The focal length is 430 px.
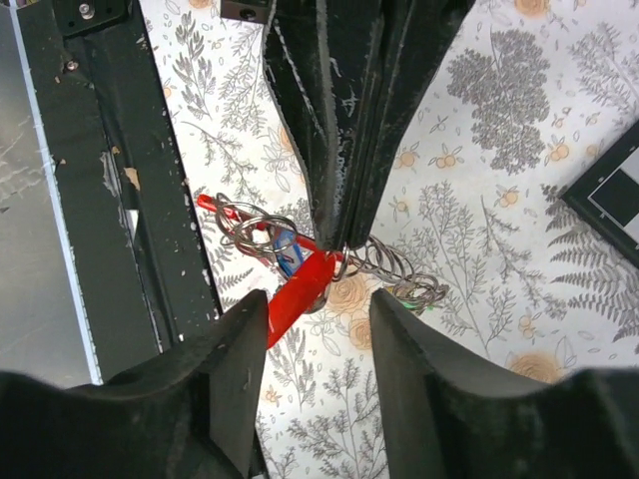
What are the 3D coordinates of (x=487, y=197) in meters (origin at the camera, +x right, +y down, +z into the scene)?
(0.145, -0.037, 0.372)

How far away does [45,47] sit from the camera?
42.7 centimetres

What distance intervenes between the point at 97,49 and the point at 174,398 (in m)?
0.46

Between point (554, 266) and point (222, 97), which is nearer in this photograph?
point (554, 266)

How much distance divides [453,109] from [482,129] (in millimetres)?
31

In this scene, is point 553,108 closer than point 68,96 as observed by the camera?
Yes

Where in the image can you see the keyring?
(302, 289)

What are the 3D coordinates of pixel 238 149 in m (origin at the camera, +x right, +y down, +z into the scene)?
(-0.075, -0.083, 0.399)

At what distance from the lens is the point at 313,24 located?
0.14 meters

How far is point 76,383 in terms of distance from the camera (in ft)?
1.27

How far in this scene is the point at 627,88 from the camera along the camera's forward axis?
14.58 inches

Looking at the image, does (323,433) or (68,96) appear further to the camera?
(68,96)

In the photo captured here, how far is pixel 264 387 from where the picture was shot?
0.37 m

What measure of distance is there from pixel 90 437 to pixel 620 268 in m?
0.41

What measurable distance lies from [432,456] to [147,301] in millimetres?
364

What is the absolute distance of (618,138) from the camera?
1.199ft

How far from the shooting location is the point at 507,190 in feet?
1.22

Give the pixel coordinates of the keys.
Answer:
[393,282]

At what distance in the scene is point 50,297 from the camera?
1.306ft
